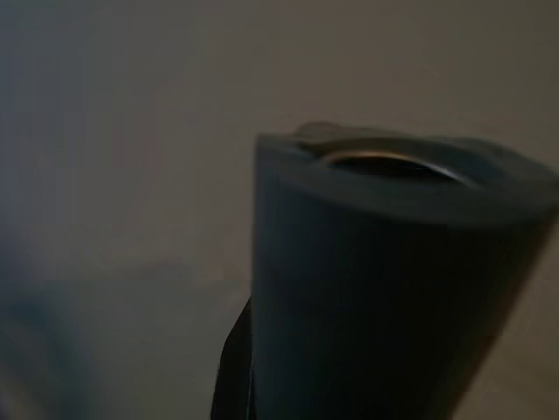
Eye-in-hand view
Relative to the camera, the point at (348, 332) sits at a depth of 7.0 centimetres.
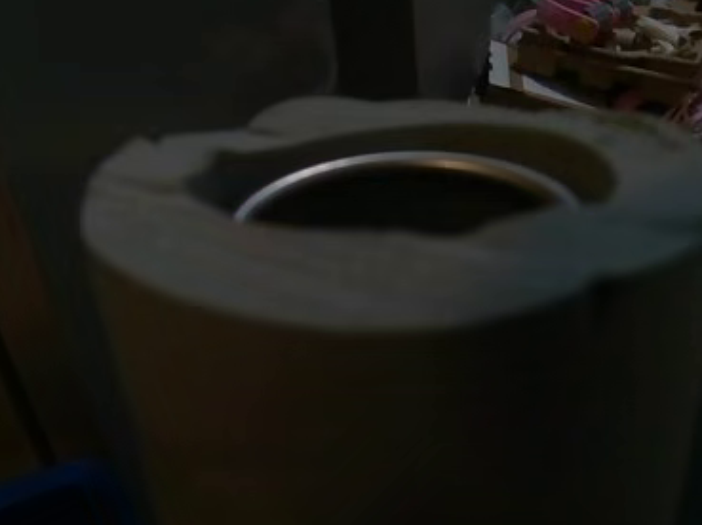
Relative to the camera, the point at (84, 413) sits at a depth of 41.4 centimetres.
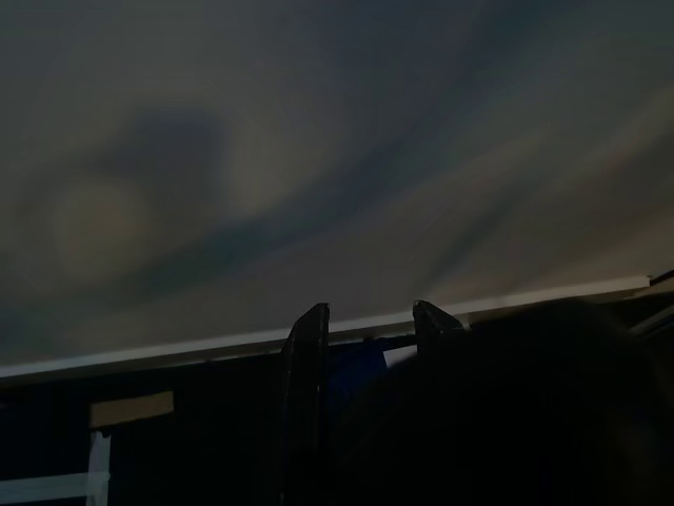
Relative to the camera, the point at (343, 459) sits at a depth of 7.6 centimetres.
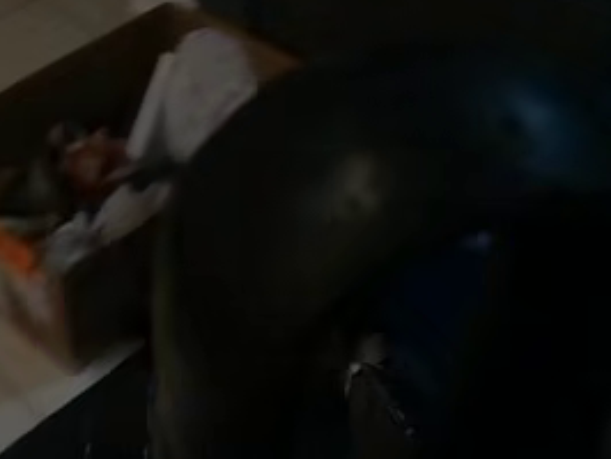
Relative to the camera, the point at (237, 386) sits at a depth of 5.4 centimetres.
